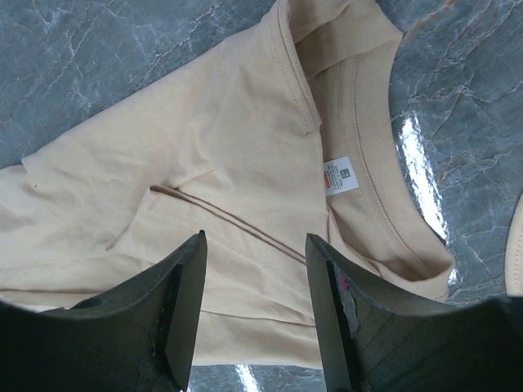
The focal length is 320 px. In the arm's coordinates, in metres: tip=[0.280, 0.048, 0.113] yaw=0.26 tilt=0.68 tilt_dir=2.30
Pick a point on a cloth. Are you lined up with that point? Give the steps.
Cloth: at (218, 150)
Going straight down, the gripper lands at: (298, 195)
Offset right in the image: about -0.050 m
Offset up in the image: about 0.032 m
Image right, in the arm's axes = (cos(yaw), sin(yaw)) = (cos(0.26), sin(0.26)) = (0.966, 0.257)
Image up, in the arm's axes = (-sin(yaw), cos(yaw)) = (-0.257, 0.966)
Move = offset right * image right + offset up * image up = -0.050 * (0.966, 0.257) + 0.032 * (-0.257, 0.966) = (-0.057, 0.018) m
Target = tip + move = (0.280, 0.048) + (-0.057, 0.018) = (0.223, 0.066) m
Distance to move = sqrt((-0.057)^2 + 0.018^2) = 0.060 m
Lined up (within 0.02 m)? 0.060 >= 0.02, so no
